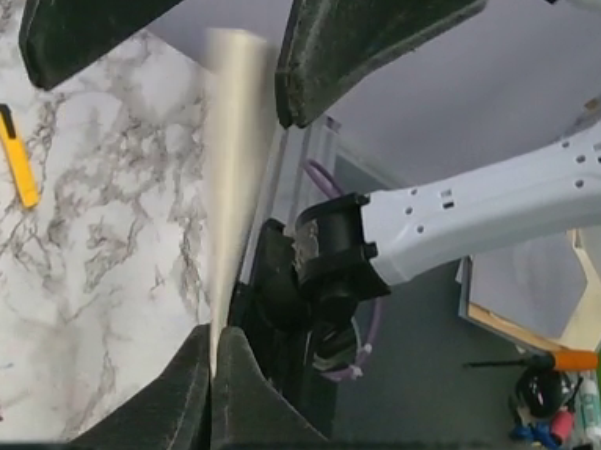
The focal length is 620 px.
Query: Tell me the distance from the viewpoint to point column 174, row 151. Answer in inches.
Result: roughly 24.5 in
Query: Tell me if point column 115, row 362 is nearer to the camera than 36 in.
Result: yes
Query: Which sits closer to the camera, point column 328, row 212 or point column 179, row 361, in this frame?
Result: point column 179, row 361
Query: Compute the norm of the vector from point column 367, row 232 to point column 115, row 362. Answer in inches.
Result: roughly 8.7 in
